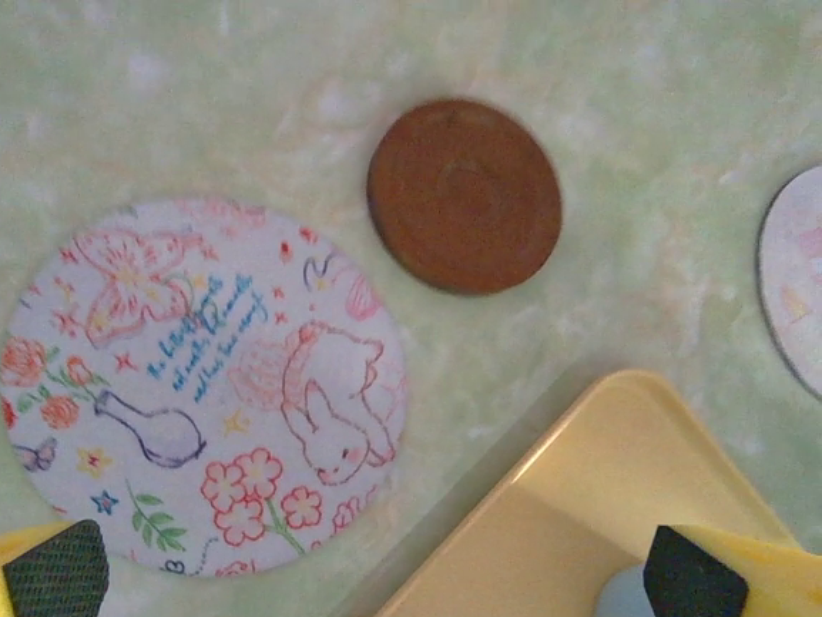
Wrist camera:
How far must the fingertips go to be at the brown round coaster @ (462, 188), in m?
approximately 0.24m
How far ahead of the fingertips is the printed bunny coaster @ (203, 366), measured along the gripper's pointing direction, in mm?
approximately 150mm
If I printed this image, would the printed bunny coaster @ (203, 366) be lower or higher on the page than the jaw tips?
higher
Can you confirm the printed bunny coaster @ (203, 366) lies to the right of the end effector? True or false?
false
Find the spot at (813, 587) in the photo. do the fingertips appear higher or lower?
higher
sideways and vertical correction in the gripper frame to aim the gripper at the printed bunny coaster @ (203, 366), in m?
left by 0.08m; down by 0.06m
